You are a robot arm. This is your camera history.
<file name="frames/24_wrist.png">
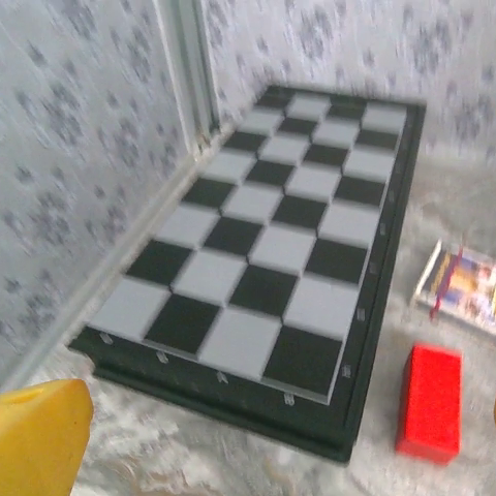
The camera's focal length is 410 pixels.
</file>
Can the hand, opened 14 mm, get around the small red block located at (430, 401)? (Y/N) N
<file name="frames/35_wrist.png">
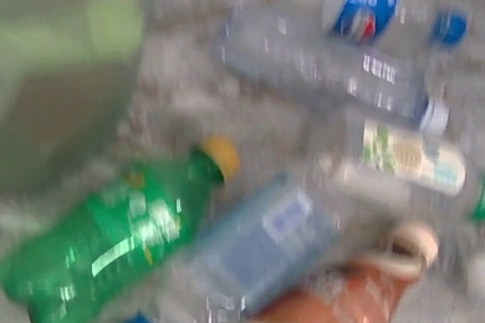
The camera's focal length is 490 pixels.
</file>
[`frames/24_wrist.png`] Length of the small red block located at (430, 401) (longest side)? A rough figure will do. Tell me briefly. Roughly 65 mm.
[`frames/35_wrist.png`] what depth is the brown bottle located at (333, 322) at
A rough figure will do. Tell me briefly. Roughly 269 mm from the viewpoint.
